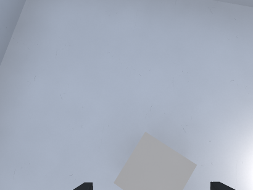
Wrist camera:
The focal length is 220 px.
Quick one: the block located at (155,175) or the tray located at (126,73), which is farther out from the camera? I think the tray.
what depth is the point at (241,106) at 6.2 in.
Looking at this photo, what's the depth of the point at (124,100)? 6.6 in.
